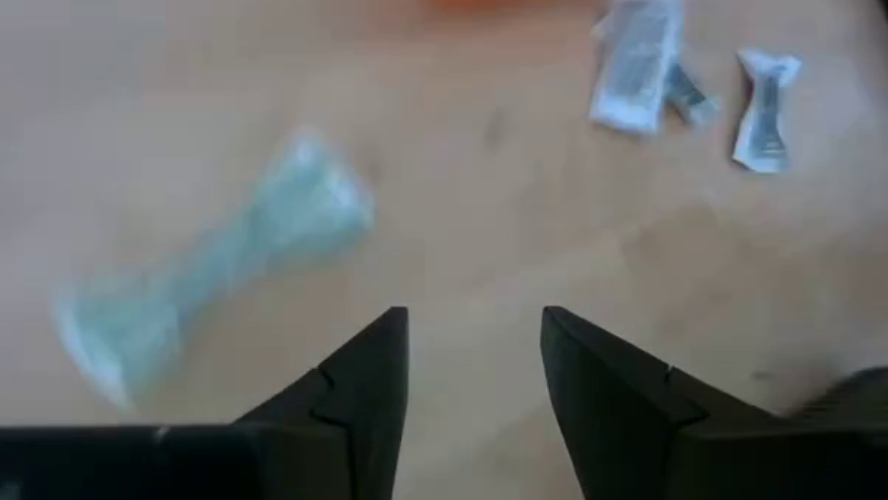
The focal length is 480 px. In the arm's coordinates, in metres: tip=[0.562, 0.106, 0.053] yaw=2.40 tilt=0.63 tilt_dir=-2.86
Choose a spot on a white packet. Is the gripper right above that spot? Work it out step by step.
White packet: at (760, 152)
Spot straight below the gripper: (412, 323)
Offset right in the image ~ 0.160 m
Offset up in the image ~ 0.074 m
Image right, in the arm's axes = (cos(yaw), sin(yaw)) = (cos(2.40), sin(2.40)) = (-0.737, 0.675)
Image up, in the arm's axes = (-sin(yaw), cos(yaw)) = (-0.675, -0.737)
Move = offset right * image right + offset up * image up = 0.160 * (-0.737, 0.675) + 0.074 * (-0.675, -0.737) = (-0.168, 0.053) m
New position = tip + move = (0.562, 0.106) + (-0.168, 0.053) = (0.394, 0.159) m
Length of the move = sqrt((-0.168)**2 + 0.053**2) = 0.176 m
Lined up (within 0.02 m)? 0.176 >= 0.02, so no
